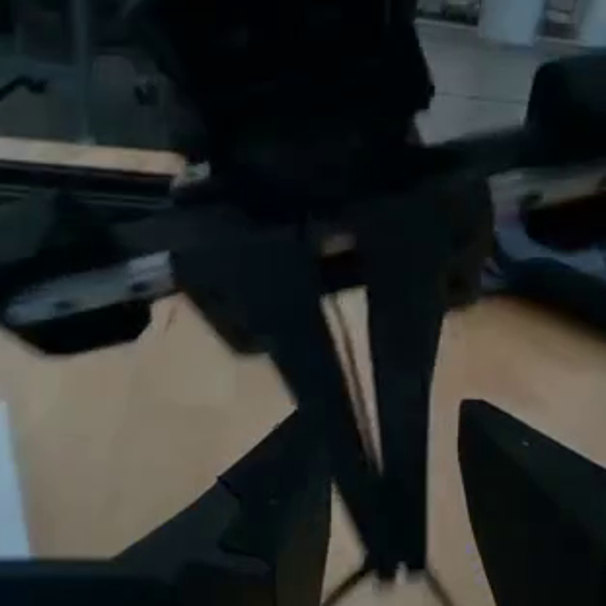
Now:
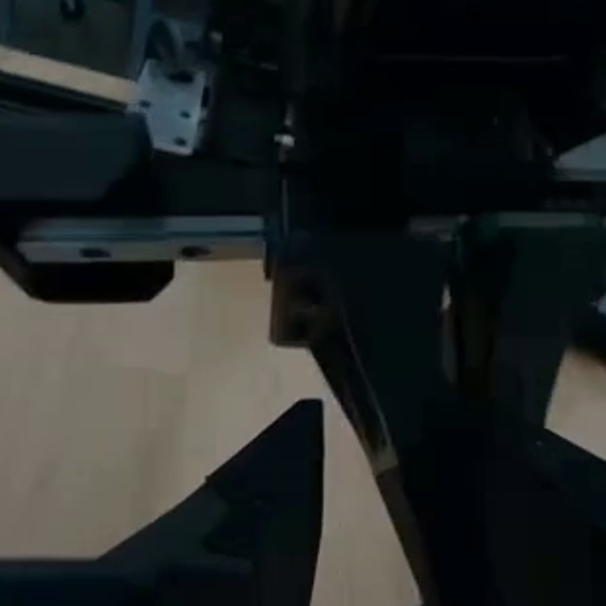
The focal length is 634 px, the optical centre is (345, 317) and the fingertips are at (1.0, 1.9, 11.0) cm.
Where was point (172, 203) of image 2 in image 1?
[122, 252]
